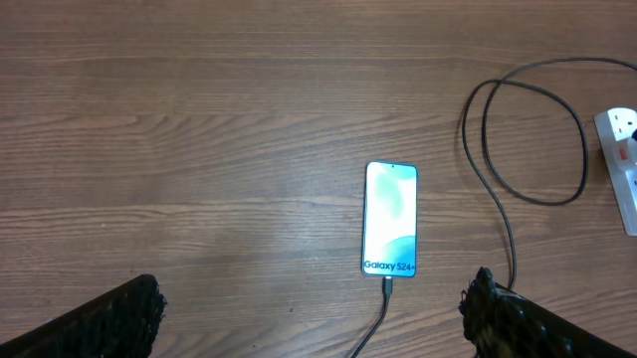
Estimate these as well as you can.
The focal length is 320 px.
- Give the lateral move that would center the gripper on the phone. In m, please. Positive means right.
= 0.099
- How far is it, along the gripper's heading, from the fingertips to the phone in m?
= 0.302
